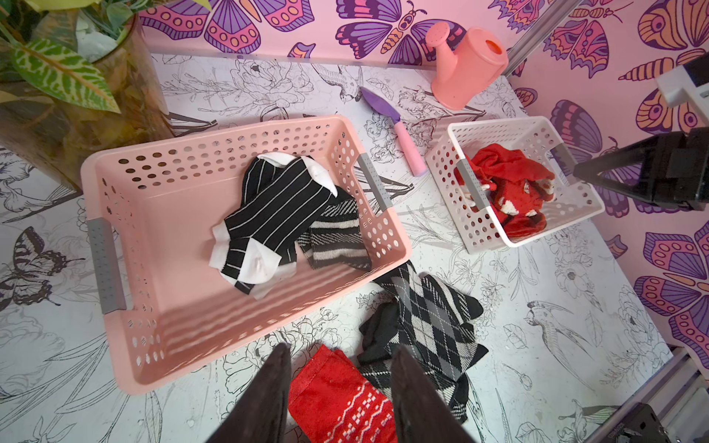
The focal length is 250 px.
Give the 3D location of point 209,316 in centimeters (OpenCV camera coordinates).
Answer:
(-15.2, 10.6, 28.4)

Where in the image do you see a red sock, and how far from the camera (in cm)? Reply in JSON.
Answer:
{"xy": [341, 395], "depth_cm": 27.2}

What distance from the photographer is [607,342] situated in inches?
18.12

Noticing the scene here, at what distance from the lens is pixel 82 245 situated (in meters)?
0.274

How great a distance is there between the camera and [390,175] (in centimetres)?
44.6

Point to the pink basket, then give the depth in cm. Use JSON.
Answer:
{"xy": [184, 214], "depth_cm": 31.5}

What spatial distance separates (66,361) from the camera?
0.781ft

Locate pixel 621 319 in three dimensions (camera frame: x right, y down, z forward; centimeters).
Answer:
(55.8, 19.1, 49.5)

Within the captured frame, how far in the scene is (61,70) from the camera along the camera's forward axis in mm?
137

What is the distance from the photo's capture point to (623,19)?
1.700 ft

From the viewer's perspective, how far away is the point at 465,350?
326 mm

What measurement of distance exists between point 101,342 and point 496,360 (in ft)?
1.650

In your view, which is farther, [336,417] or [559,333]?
[559,333]

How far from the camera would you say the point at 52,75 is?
0.442 feet

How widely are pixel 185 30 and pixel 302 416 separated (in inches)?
21.70

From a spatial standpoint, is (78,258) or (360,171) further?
(360,171)

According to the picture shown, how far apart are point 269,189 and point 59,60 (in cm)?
21.2

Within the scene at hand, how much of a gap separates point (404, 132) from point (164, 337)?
1.474ft

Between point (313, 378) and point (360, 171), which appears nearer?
point (313, 378)
